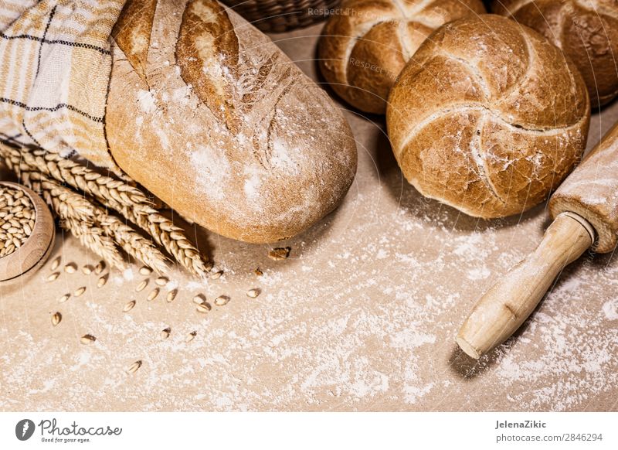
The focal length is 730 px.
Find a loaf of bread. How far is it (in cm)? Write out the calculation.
Position in the image: (488, 117)
Opposite edges: (389, 137), (587, 95)
Apparent size = sqrt((587 - 389)^2 + (137 - 95)^2) = 202 px
Physical size: about 10.1 cm
Depth = focal length * physical size / apparent size = 730 * 10.1 / 202 = 36.5 cm
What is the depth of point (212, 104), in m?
0.360
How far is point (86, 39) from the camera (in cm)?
36.5
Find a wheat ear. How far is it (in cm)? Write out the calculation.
Position in the image: (122, 205)
Opposite edges: (14, 149), (212, 265)
Apparent size = sqrt((212 - 14)^2 + (265 - 149)^2) = 229 px
Physical size: about 12.3 cm
Depth = focal length * physical size / apparent size = 730 * 12.3 / 229 = 39.2 cm
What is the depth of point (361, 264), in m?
0.404
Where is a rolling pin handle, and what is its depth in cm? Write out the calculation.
Position in the image: (524, 285)
Opposite edges: (464, 350), (585, 220)
Apparent size = sqrt((585 - 464)^2 + (350 - 220)^2) = 178 px
Physical size: about 8.6 cm
Depth = focal length * physical size / apparent size = 730 * 8.6 / 178 = 35.3 cm
